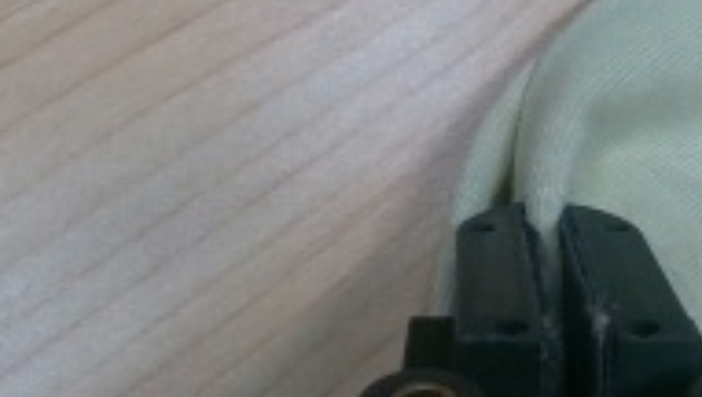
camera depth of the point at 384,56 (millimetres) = 127
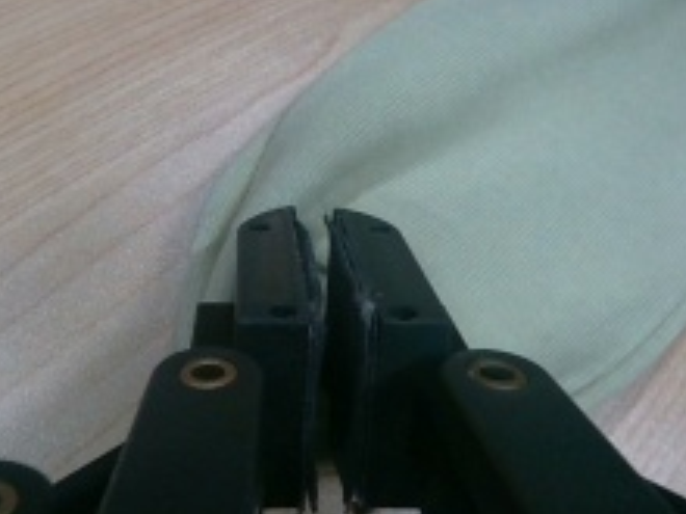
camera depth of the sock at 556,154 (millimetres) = 127
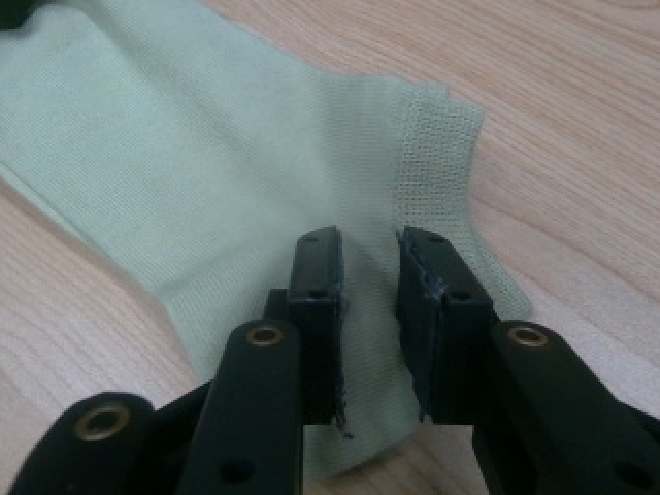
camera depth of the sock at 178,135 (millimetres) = 116
